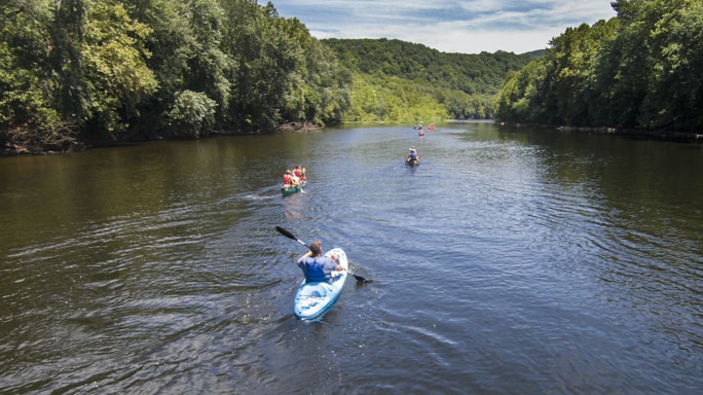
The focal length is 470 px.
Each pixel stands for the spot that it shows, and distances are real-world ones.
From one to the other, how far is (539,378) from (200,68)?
5550 cm

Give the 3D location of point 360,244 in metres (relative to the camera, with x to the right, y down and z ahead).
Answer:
(0.30, 1.59, 15.98)

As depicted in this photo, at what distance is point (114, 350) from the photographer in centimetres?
938

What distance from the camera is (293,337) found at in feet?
32.1

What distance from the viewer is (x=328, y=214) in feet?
66.4

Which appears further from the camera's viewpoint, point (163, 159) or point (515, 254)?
point (163, 159)

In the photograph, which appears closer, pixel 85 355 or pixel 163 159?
pixel 85 355

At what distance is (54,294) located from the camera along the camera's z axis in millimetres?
11942

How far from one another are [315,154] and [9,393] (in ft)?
119

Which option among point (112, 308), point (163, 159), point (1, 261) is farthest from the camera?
point (163, 159)

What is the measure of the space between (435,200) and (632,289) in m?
11.6

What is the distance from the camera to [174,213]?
2006 cm

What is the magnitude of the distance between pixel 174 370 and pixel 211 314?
2177 millimetres

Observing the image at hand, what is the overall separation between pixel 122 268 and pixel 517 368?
1091cm

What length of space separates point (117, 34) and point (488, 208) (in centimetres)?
3775

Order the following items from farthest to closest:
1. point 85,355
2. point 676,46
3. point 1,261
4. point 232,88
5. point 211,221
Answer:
point 232,88 → point 676,46 → point 211,221 → point 1,261 → point 85,355

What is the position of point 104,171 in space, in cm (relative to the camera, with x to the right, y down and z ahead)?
(-1603, -170, 3114)

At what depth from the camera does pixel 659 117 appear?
5225 centimetres

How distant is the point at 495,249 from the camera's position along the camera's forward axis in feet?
49.4

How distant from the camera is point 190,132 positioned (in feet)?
183

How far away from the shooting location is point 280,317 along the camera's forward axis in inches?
421

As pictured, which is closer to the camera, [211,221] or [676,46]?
[211,221]

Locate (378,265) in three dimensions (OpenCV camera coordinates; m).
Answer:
(0.81, 2.02, 13.89)
